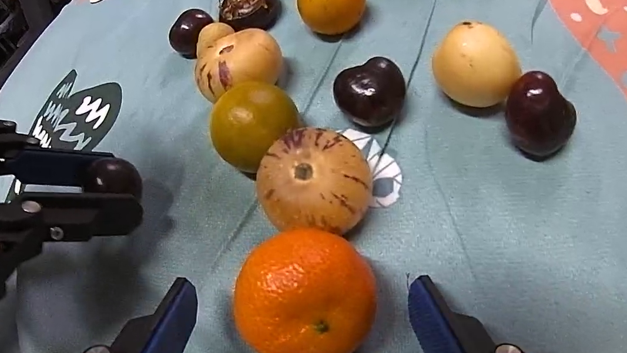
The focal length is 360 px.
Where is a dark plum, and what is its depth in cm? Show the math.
Position in the image: (369, 92)
Edges: (339, 109), (404, 81)
Size in pixels = √((404 - 339)² + (109 - 81)²) = 71 px
Real size ≈ 3.0 cm
Depth = focal length · real size / size in pixels = 360 · 3.0 / 71 = 15.2 cm
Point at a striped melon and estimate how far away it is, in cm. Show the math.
Position in the image: (314, 181)
Edges: (256, 175), (373, 185)
Size in pixels = √((373 - 256)² + (185 - 175)²) = 117 px
Real size ≈ 4.1 cm
Depth = focal length · real size / size in pixels = 360 · 4.1 / 117 = 12.6 cm
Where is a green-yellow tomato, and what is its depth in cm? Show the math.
Position in the image: (253, 125)
Edges: (219, 154), (281, 89)
Size in pixels = √((281 - 219)² + (154 - 89)²) = 90 px
Real size ≈ 3.8 cm
Depth = focal length · real size / size in pixels = 360 · 3.8 / 90 = 15.2 cm
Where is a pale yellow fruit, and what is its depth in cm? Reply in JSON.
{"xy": [475, 63], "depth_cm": 12.2}
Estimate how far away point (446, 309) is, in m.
0.091
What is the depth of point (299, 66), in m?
0.187
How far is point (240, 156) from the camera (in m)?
0.146
